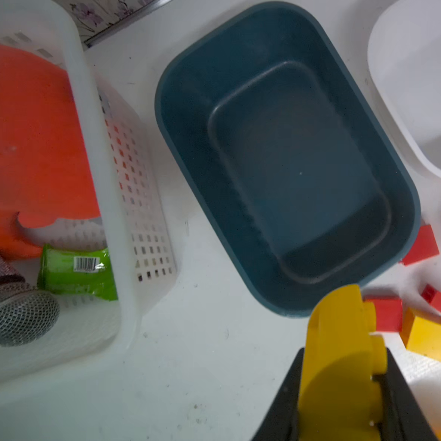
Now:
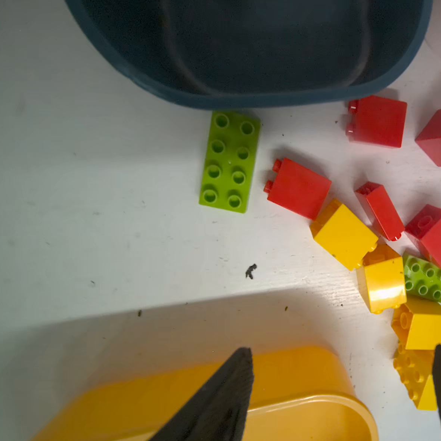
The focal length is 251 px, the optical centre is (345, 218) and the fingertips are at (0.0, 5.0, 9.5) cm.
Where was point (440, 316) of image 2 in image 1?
out of view
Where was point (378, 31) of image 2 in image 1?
[391, 197]
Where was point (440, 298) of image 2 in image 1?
out of view
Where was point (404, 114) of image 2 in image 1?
[432, 232]
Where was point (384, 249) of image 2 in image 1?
out of view
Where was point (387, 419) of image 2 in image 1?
out of view
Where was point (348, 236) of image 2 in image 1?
[429, 337]
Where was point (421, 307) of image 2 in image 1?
out of view
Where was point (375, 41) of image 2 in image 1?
[392, 205]
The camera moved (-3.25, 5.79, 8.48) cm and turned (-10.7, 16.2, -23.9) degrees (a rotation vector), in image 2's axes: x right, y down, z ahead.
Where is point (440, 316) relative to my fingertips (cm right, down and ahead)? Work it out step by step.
In image 1: out of view, so can't triangulate
Depth: about 21.7 cm
Right of the camera: about 8.2 cm
Down from the camera: about 8.0 cm
From the fingertips = (right, down, depth) - fingertips = (8.2, 8.0, 21.7) - (0.0, 5.0, 9.5) = (8.2, 3.0, 12.2) cm
Would the fingertips close on that exact spot? no
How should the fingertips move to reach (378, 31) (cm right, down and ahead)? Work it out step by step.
In image 1: (391, 197)
Lens distortion: small, but non-square pixels can throw off triangulation
Depth: about 17.2 cm
Right of the camera: about 2.2 cm
Down from the camera: about -12.0 cm
From the fingertips = (right, down, depth) - fingertips = (2.2, -12.0, 17.2) - (0.0, 5.0, 9.5) = (2.2, -17.0, 7.7) cm
Would the fingertips close on that exact spot? no
